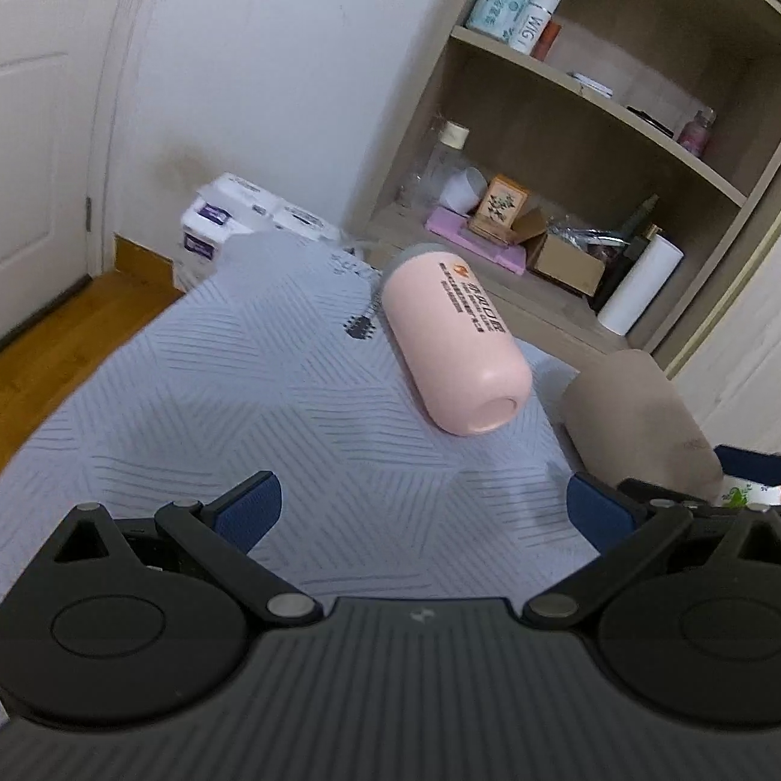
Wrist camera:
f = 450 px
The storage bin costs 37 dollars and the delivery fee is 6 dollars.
[request] wondering how long the pink cup seen at [455, 343] is
[reply] 11.9 cm.
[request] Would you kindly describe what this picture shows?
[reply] A black gripper with open jaws faces a patterned, pale cloth-covered surface with a pink cylindrical container and a beige rounded object on it, with a wooden shelf of assorted items, white packages and a door behind.
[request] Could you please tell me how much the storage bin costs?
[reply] The storage bin costs 37 dollars.
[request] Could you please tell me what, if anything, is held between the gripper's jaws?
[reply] Nothing
[request] Tell me how far into the scene the grey-white cloth seen at [204, 421] sits, measured from the camera.
[reply] 18.6 cm.
[request] is the pink cup seen at [455, 343] thinner than 10 cm across
Answer yes or no.
[reply] Yes.
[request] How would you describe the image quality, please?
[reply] Somewhat soft and grainy
